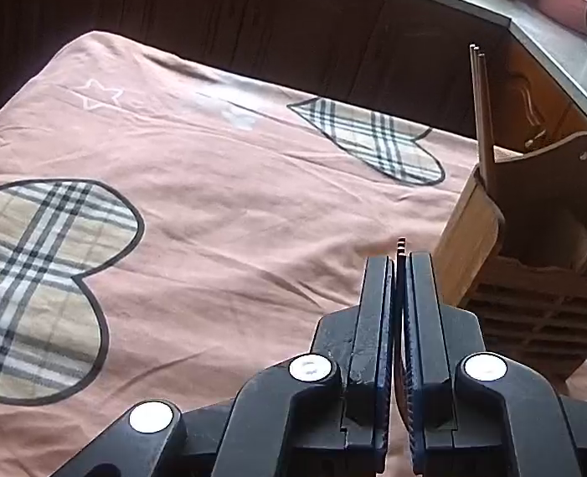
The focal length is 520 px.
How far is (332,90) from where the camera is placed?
1441 mm

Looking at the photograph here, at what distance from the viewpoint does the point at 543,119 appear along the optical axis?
1.038 meters

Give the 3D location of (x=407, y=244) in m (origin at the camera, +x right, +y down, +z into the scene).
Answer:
(0.103, 0.006, 0.466)

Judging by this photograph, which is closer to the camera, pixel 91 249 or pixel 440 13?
pixel 91 249

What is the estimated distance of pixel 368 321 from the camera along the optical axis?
9.9cm

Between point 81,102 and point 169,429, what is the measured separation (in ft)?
1.595

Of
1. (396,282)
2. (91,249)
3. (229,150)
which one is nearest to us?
(396,282)

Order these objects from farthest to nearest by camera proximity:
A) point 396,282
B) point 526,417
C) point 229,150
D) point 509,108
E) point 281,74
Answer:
point 281,74 > point 509,108 > point 229,150 > point 396,282 > point 526,417

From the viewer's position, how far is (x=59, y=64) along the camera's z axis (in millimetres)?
529

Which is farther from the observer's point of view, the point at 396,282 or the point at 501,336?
the point at 501,336

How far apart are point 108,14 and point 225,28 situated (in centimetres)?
35.4

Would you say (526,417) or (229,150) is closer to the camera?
(526,417)

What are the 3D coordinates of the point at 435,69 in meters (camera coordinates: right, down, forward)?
(0.396, -0.473, 1.366)

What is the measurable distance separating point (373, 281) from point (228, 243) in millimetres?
304

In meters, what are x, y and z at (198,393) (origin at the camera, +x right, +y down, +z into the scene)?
(-0.060, 0.095, 0.304)

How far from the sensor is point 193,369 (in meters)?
0.315

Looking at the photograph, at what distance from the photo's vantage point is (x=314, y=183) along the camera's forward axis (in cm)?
49.9

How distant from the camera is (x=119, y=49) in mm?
582

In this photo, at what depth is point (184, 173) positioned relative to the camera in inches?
17.92

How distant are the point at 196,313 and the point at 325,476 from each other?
281mm

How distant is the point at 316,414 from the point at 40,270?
31.0 cm

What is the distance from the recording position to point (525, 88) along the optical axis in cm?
112.7

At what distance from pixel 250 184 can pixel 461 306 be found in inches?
9.11
